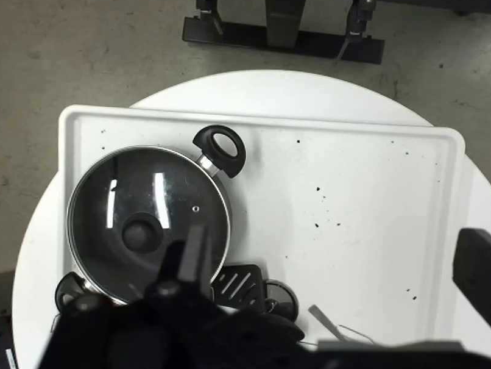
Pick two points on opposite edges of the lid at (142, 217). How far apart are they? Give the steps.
Actual size: about 23.8 cm
Edges: (71, 248), (217, 186)
Size in pixels = sqrt((217 - 71)^2 + (248 - 186)^2) = 159 px
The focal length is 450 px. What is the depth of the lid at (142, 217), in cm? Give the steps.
Distance from the camera = focal length * actual size / size in pixels = 450 * 23.8 / 159 = 67.4 cm
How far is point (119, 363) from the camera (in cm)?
11.0
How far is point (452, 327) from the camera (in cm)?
72.3
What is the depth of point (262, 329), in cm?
9.4
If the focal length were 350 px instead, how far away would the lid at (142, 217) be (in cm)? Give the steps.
Distance from the camera = focal length * actual size / size in pixels = 350 * 23.8 / 159 = 52.4 cm
